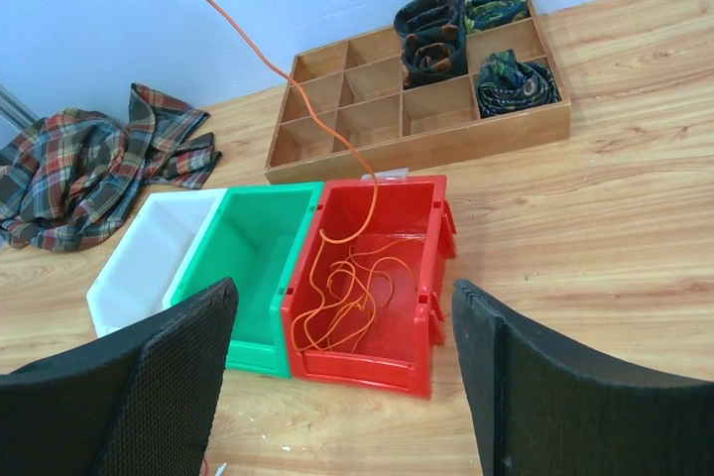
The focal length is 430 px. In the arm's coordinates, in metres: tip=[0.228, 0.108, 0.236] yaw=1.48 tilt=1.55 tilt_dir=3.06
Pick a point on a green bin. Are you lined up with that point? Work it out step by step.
Green bin: at (253, 238)
Going straight down, the gripper lands at: (456, 445)
Gap right in the image ≈ -0.199 m
Gap up in the image ≈ 0.229 m
Image right, in the arm's axes = (cos(yaw), sin(yaw)) = (cos(1.48), sin(1.48)) = (0.091, 0.996)
Image up, in the arm's axes = (-sin(yaw), cos(yaw)) = (-0.996, 0.091)
Move = gap right × image right + gap up × image up = -0.199 × (0.091, 0.996) + 0.229 × (-0.996, 0.091) = (-0.246, -0.177) m
Goal = tip + move = (0.228, 0.108) + (-0.246, -0.177) = (-0.018, -0.069) m
Length of the move = √((-0.246)² + (-0.177)²) = 0.303 m
Lined up (within 0.02 m)? 0.303 ≥ 0.02, so no
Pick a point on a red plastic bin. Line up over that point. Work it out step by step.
Red plastic bin: at (388, 366)
Going straight down, the gripper lands at: (456, 445)
Gap right in the image ≈ -0.038 m
Gap up in the image ≈ 0.050 m
Image right, in the arm's axes = (cos(yaw), sin(yaw)) = (cos(1.48), sin(1.48)) = (0.091, 0.996)
Image up, in the arm's axes = (-sin(yaw), cos(yaw)) = (-0.996, 0.091)
Move = gap right × image right + gap up × image up = -0.038 × (0.091, 0.996) + 0.050 × (-0.996, 0.091) = (-0.053, -0.033) m
Goal = tip + move = (0.228, 0.108) + (-0.053, -0.033) = (0.175, 0.075) m
Length of the move = √((-0.053)² + (-0.033)²) = 0.062 m
Lined up to begin with (within 0.02 m)? 0.062 ≥ 0.02, so no
